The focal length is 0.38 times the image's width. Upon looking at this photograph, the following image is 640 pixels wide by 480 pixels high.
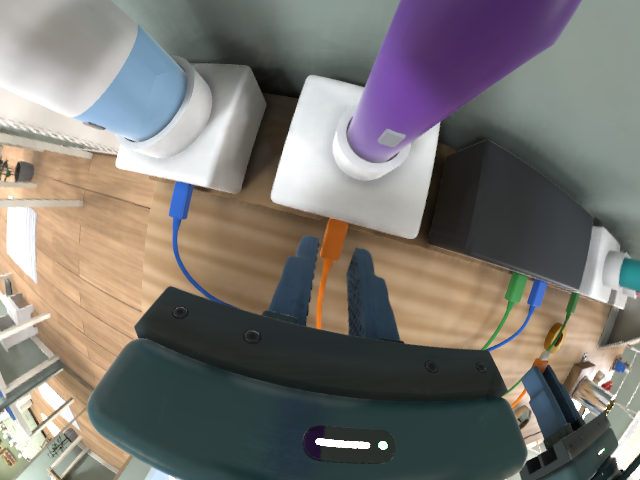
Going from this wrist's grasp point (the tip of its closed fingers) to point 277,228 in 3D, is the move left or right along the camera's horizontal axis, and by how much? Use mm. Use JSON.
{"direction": "left", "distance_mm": 46}

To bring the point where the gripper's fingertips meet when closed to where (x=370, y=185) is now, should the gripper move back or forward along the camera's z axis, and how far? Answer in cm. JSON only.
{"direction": "back", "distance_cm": 2.8}

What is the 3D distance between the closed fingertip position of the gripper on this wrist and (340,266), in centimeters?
6.5

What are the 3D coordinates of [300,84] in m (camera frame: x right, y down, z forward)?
(-0.015, -0.122, 0.163)

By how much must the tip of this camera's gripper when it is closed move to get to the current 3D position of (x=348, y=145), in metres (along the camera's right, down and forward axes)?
(0.004, -0.050, -0.054)

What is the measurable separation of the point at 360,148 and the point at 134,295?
4.973 feet

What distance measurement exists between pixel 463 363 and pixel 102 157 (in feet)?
5.745

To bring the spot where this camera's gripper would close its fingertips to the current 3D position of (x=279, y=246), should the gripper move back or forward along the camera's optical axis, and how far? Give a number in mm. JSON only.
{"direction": "forward", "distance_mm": 60}

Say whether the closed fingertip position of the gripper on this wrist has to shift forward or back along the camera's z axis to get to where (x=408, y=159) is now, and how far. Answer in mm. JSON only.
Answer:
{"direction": "back", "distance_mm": 29}

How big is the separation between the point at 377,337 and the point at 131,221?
1.433 meters

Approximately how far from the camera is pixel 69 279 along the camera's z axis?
42.16 inches

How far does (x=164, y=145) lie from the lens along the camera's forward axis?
0.337ft

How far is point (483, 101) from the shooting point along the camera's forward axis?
109 mm

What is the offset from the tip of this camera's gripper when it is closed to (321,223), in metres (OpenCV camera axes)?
(-0.007, -0.024, 0.059)

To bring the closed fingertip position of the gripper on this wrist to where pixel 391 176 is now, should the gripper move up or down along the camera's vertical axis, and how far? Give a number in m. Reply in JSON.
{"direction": "up", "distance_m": 0.044}

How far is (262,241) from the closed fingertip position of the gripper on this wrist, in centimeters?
8.5

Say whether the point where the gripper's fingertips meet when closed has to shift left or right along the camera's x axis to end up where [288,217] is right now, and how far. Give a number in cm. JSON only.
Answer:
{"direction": "left", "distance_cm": 3.6}

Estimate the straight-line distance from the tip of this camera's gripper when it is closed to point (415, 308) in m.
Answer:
0.124

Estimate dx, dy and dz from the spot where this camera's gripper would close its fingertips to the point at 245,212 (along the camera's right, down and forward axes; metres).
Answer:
(-0.075, -0.035, 0.056)

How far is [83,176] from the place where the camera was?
3.297 feet
